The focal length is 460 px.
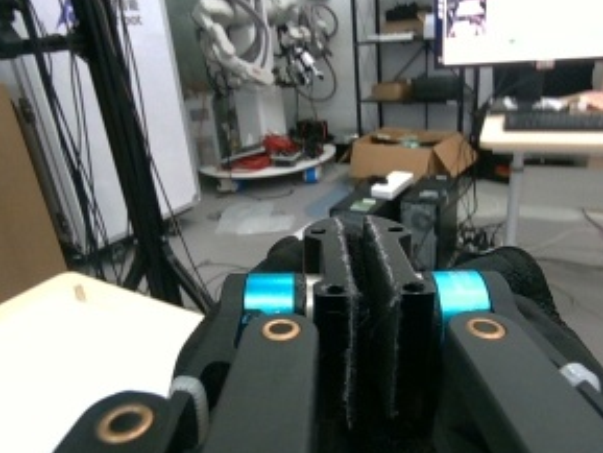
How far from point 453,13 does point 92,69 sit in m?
1.137

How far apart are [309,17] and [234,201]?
53.97 inches

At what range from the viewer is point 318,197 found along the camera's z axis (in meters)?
2.800

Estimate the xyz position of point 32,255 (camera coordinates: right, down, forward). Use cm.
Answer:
(-114.2, 12.4, 192.9)

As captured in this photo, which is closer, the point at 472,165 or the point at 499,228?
the point at 499,228

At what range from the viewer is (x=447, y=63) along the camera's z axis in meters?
1.539

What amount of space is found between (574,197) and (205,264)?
1548 mm

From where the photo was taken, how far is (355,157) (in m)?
2.691

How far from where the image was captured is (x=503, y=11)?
1406 millimetres

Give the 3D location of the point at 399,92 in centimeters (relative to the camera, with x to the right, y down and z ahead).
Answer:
(65.3, -88.9, 302.2)

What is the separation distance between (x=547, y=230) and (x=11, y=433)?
2225 millimetres

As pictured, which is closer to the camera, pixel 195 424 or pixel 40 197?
pixel 195 424

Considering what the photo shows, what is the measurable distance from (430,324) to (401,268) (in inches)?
0.48

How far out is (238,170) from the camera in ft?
9.781

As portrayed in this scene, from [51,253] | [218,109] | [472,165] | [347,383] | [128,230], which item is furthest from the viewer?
[218,109]

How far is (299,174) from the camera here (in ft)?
10.591

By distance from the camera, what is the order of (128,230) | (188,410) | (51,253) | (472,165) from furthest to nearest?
(472,165) → (128,230) → (51,253) → (188,410)

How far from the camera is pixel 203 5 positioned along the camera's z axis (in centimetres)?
266.2

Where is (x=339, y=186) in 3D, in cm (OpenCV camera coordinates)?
(24.2, -25.4, 292.7)

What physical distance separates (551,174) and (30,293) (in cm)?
160.4

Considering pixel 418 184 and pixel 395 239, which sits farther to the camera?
pixel 418 184

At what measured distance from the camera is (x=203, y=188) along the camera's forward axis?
123.78 inches

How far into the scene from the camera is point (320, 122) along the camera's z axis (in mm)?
3408
